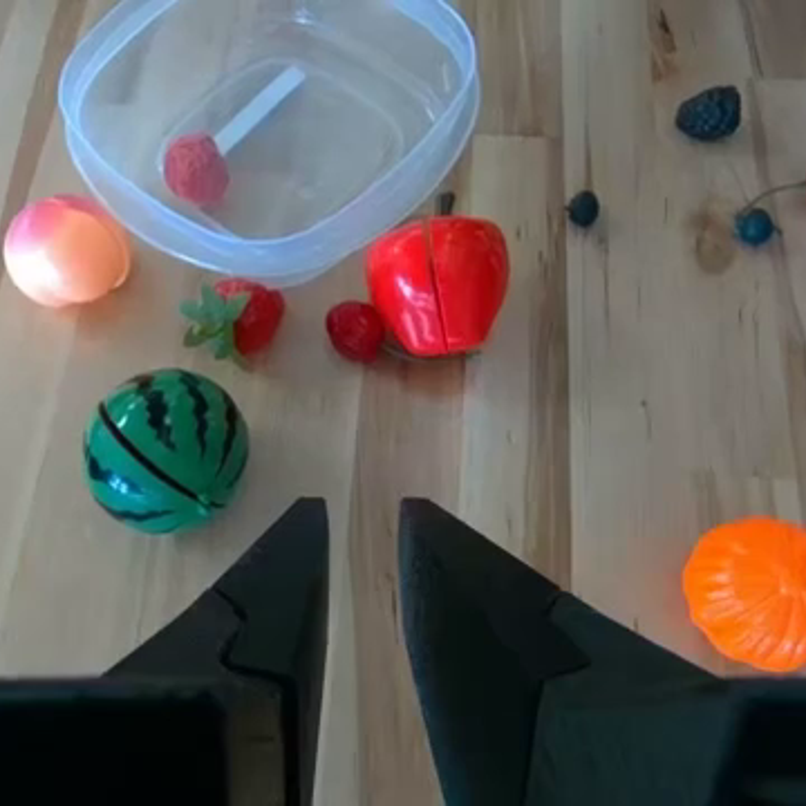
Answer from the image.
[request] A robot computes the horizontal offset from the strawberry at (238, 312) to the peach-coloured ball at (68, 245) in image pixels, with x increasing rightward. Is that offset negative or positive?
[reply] negative
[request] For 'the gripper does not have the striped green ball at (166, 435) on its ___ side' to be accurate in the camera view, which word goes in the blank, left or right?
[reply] right
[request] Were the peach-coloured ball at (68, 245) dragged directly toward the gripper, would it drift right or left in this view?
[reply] right
